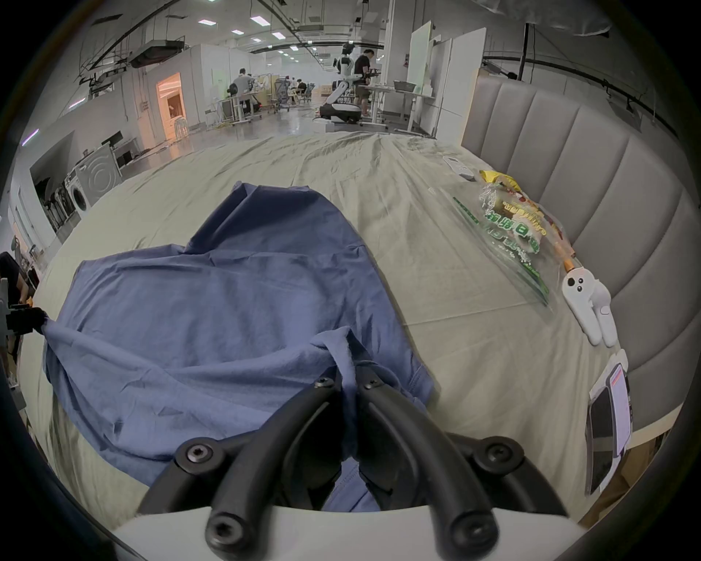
How far away does point (311, 210) sit from the point where this was shot?
25.9 cm
Which one is closer up, point (315, 107) or point (410, 332)?
point (410, 332)
Find the depth of point (240, 147).
54.9 cm
How far does point (240, 147) sit from point (311, 210)?
57.1 cm
Depth to point (264, 362), please.
14.7 cm
